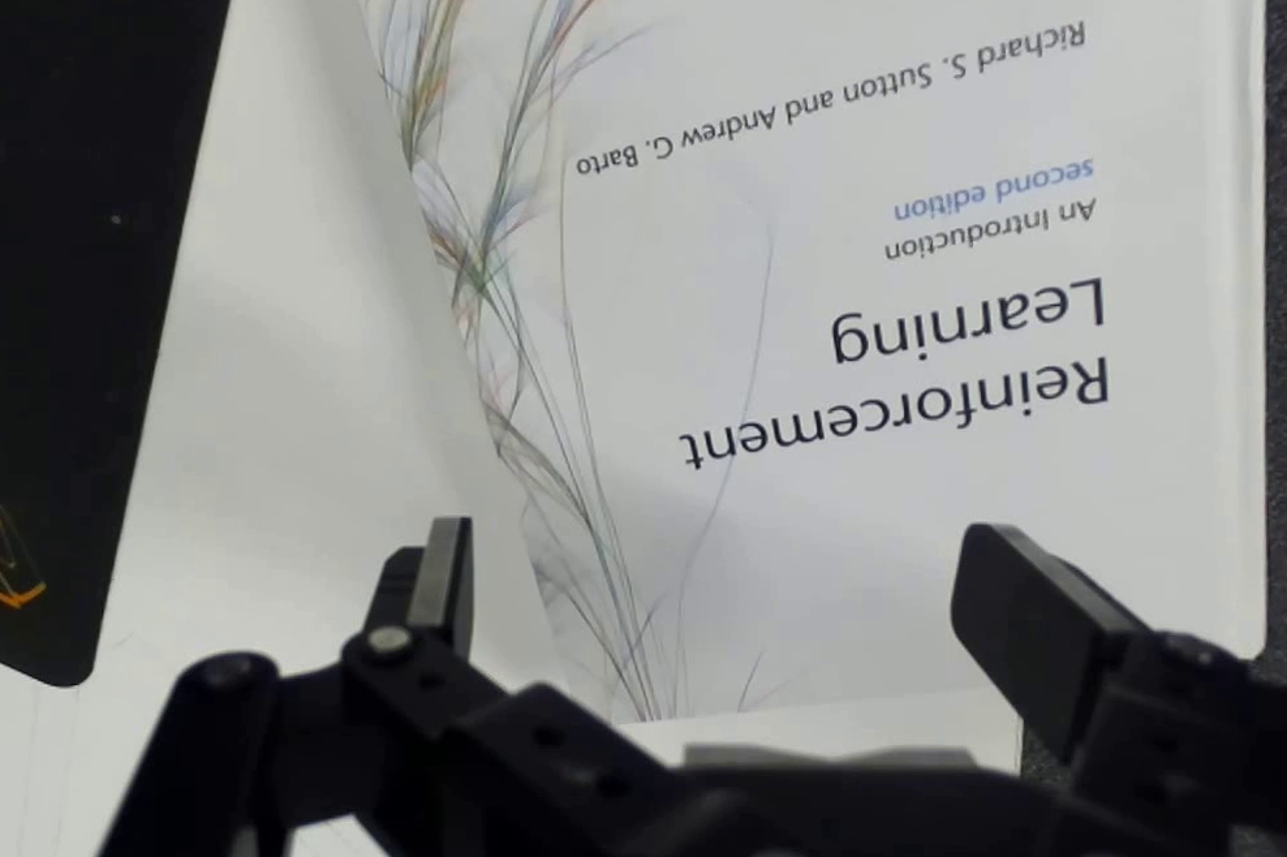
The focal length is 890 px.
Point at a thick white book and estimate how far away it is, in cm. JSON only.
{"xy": [842, 210], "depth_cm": 20.5}
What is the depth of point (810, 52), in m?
0.194
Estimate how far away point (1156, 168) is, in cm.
19.0
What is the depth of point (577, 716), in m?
0.094
